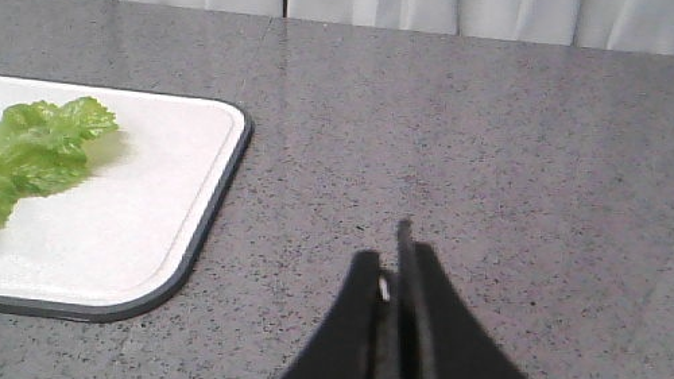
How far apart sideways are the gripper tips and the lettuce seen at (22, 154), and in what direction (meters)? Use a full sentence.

Measured left/right from the fingertips, the lettuce seen at (22, 154) sits 0.256 m left.

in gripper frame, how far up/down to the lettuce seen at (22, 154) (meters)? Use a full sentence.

The gripper's vertical error to the lettuce seen at (22, 154), expressed in its own frame, is 0.116 m down.

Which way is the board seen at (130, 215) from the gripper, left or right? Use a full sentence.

Measured against the claw, the board seen at (130, 215) lies left.

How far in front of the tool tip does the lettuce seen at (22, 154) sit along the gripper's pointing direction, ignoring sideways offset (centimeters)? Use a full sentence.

The approach depth from the fingertips to the lettuce seen at (22, 154) is about 32.7 cm.

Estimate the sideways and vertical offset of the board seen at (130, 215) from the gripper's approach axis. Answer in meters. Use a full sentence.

Aligning the claw with the board seen at (130, 215) in gripper coordinates takes 0.174 m left and 0.146 m down.

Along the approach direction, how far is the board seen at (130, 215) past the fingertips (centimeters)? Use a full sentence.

Projected onto the approach axis, the distance from the fingertips to the board seen at (130, 215) comes to 29.5 cm.

